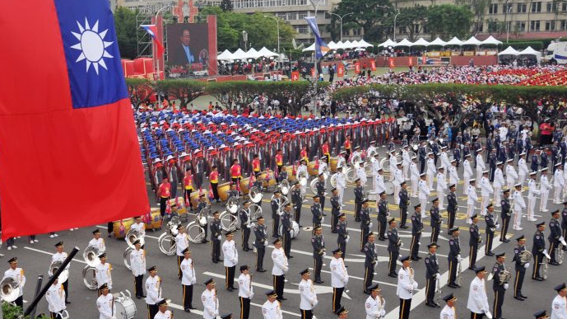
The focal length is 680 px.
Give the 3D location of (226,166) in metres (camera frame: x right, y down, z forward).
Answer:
(-2.09, 0.27, 24.97)

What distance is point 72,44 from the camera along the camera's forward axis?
21.3ft

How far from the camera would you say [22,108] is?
628 centimetres

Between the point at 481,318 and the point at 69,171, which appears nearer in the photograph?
the point at 69,171

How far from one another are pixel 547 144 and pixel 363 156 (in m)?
10.3

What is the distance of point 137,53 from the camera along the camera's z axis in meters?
70.6

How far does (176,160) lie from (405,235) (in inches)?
344

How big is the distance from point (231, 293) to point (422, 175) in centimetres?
846

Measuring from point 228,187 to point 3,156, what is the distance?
16263 millimetres

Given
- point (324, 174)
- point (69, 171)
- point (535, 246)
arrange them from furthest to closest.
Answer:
point (324, 174) → point (535, 246) → point (69, 171)

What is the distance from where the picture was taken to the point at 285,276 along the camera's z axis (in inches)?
605

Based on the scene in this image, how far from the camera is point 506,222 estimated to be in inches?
704

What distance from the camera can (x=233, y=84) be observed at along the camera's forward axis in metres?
41.5

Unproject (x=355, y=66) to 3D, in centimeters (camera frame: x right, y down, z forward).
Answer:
(680, -883, 6456)

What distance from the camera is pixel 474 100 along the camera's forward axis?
3450 centimetres

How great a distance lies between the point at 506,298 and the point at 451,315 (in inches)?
149

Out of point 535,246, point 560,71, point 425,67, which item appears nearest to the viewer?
point 535,246

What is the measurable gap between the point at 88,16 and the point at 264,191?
17494mm

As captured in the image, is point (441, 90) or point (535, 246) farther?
point (441, 90)

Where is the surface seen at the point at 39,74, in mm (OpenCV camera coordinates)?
(-2294, -795, 6317)

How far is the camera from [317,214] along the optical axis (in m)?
18.0

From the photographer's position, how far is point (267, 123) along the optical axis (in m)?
31.5

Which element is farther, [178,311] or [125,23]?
[125,23]
